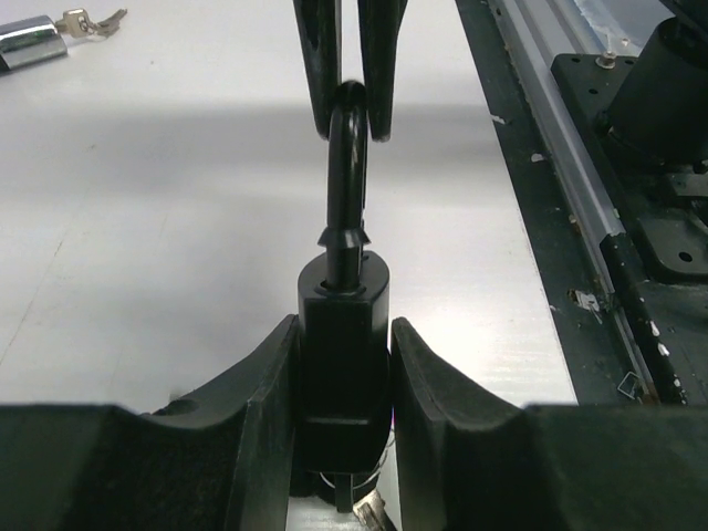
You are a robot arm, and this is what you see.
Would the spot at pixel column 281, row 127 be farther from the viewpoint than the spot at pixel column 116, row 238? Yes
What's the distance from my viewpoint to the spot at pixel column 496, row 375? 0.180 m
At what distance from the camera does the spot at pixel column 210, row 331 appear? 0.188 m
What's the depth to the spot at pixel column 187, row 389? 0.172 m
